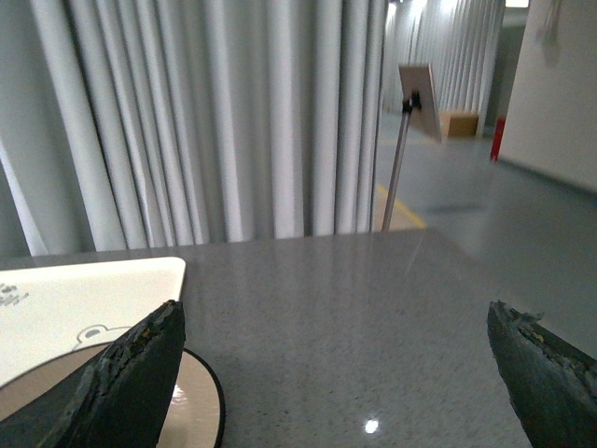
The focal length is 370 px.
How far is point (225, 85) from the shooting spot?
0.611 metres

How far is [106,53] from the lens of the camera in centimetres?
56.6

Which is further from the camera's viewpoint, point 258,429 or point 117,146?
point 117,146

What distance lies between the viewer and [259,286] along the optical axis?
22.69 inches

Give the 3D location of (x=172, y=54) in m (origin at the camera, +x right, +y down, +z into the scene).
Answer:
(-0.195, -0.268, 0.569)

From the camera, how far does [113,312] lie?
0.513 meters

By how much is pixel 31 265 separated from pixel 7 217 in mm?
110

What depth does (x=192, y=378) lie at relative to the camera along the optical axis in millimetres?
348

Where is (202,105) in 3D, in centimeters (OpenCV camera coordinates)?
(-16.5, -21.0, 63.6)

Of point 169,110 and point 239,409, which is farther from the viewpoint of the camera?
point 169,110

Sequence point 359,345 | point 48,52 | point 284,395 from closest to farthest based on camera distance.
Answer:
point 284,395 < point 359,345 < point 48,52

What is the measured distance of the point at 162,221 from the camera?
2.266ft

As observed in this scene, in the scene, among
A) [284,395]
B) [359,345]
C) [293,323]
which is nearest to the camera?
[284,395]

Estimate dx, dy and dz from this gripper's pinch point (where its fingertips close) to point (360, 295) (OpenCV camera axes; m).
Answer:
(0.083, 0.076, 0.449)

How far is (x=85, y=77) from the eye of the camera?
0.583 metres

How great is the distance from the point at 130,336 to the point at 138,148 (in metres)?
0.609

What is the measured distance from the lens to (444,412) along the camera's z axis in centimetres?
36.0

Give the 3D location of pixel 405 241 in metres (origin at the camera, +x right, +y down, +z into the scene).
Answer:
(0.206, 0.025, 0.717)

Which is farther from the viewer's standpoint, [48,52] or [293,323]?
[48,52]

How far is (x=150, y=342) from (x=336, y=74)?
0.631m

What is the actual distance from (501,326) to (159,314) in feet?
0.282

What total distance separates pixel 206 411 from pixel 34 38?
1.972ft

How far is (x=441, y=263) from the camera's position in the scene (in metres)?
0.635

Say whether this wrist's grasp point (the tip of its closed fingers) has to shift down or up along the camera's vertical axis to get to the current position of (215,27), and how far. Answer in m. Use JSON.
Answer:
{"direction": "up", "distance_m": 0.336}

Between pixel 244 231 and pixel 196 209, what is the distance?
0.104m

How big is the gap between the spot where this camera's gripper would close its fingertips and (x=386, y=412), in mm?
316

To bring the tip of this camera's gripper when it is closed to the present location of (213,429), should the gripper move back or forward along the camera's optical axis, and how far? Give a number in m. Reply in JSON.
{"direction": "forward", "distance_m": 0.192}
